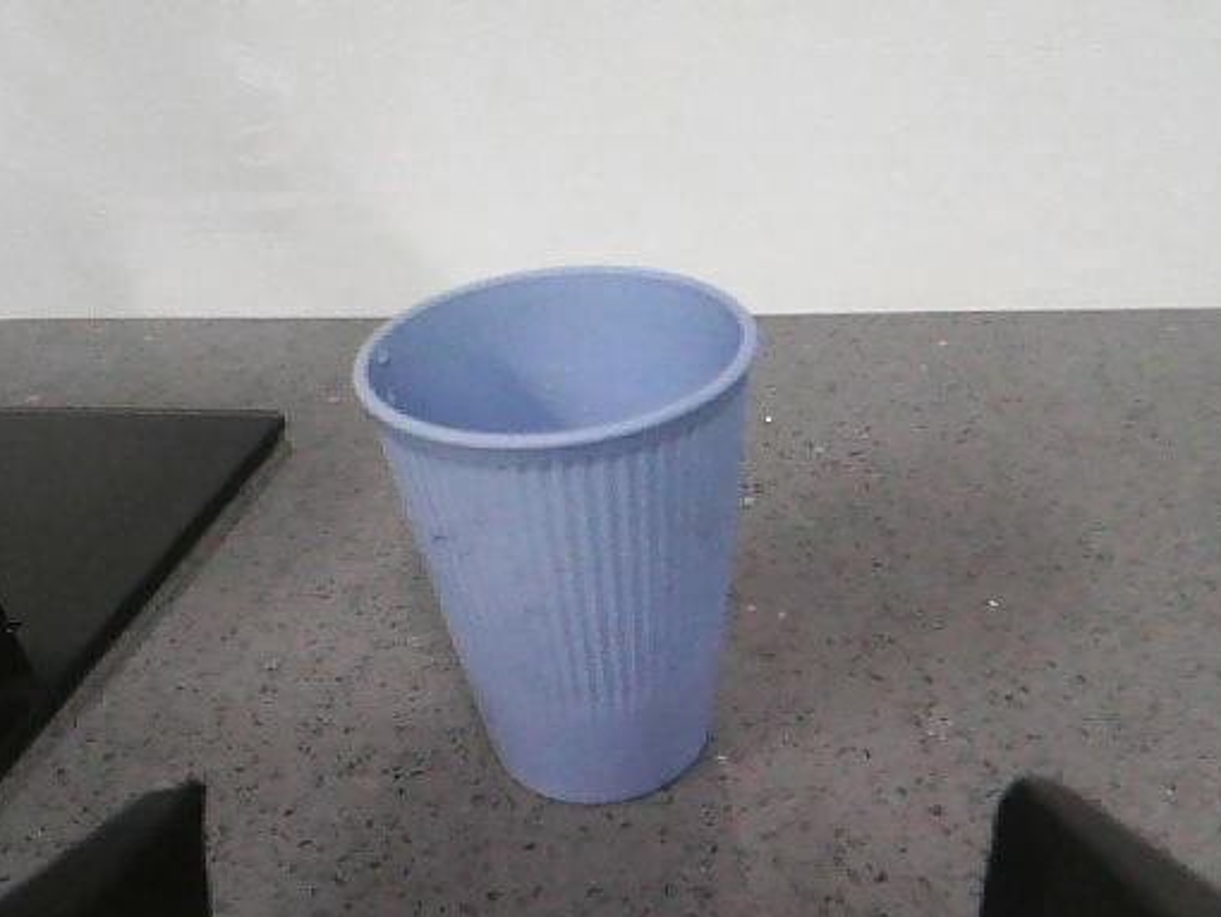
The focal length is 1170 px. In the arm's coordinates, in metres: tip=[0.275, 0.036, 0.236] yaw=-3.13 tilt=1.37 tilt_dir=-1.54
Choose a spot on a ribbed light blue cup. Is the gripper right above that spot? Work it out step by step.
Ribbed light blue cup: pixel (568, 530)
Going straight down, the gripper lands: below the picture
Error right in the picture ≈ -0.010 m
Error up in the picture ≈ 0.102 m
Picture right, in the arm's axes = (cos(yaw), sin(yaw)) = (cos(-3.13), sin(-3.13)) = (-1.000, -0.012)
Picture up, in the arm's axes = (-sin(yaw), cos(yaw)) = (0.012, -1.000)
Move = error right × picture right + error up × picture up = -0.010 × (-1.000, -0.012) + 0.102 × (0.012, -1.000) = (0.011, -0.102) m
New position = tip + move = (0.275, 0.036) + (0.011, -0.102) = (0.286, -0.066) m
Distance to move = √(0.011² + (-0.102)²) = 0.103 m
Lined up (within 0.02 m)? 0.103 ≥ 0.02, so no
